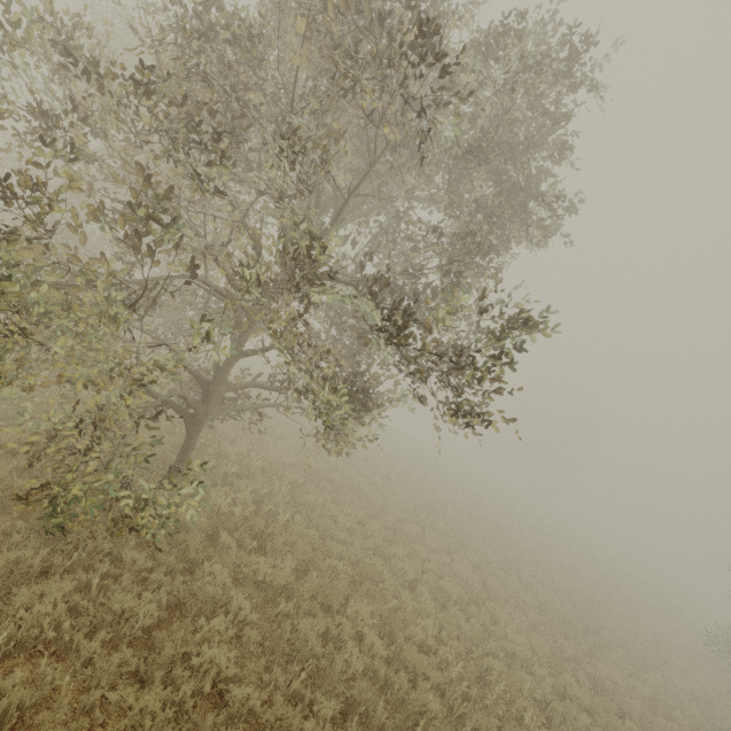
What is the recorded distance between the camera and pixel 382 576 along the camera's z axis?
32.2 ft

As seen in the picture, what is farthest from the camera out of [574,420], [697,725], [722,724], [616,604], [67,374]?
[574,420]

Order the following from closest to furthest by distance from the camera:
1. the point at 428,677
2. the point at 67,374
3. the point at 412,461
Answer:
the point at 67,374
the point at 428,677
the point at 412,461

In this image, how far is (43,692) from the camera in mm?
3750

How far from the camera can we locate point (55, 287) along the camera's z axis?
183 inches

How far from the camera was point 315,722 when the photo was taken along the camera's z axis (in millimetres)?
5097

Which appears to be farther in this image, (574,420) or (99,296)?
(574,420)

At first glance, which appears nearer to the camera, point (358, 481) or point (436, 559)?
point (436, 559)

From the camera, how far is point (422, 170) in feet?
23.3

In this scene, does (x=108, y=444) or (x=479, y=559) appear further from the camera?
(x=479, y=559)

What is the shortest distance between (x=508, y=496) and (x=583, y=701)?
31391 mm

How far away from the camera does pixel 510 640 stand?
10.0m

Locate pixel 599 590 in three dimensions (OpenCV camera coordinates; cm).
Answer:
(1369, 1316, 2143)

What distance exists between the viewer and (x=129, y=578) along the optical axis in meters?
5.76

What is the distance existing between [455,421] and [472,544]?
14.0 meters

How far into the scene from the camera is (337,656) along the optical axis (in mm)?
6155

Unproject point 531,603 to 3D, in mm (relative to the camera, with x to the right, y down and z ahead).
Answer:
(6166, 8809, 13585)

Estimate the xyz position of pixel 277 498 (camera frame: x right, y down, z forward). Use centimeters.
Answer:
(-239, 362, 997)

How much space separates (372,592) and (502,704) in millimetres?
3198

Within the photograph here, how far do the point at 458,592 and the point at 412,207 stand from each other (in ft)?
34.9
